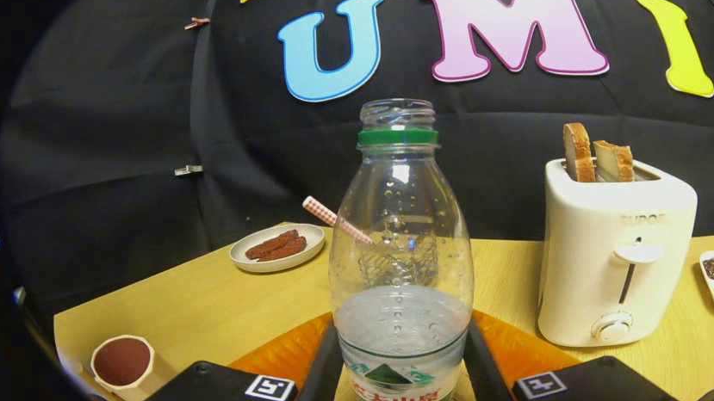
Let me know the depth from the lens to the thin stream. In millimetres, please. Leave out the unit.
can't see any thin stream
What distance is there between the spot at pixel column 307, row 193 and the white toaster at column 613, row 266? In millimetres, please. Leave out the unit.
715
